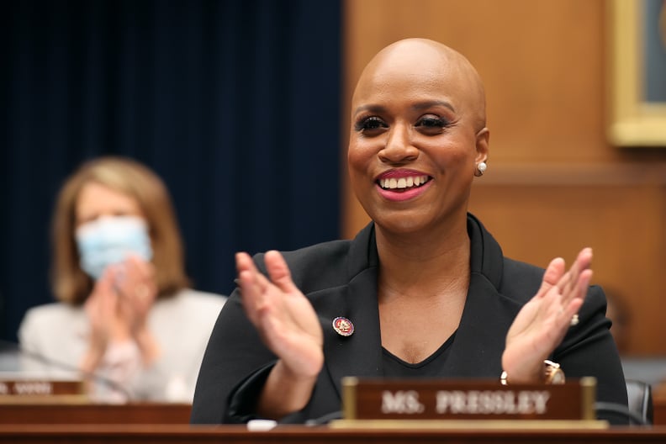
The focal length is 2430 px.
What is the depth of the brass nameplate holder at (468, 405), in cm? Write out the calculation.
Edge pixels: (344, 402), (595, 402)
Real size ≈ 24.1 cm
Apparent size = 595 - 344 = 251 px
Distance from the camera = focal length × real size / apparent size = 2430 × 24.1 / 251 = 233.3 cm
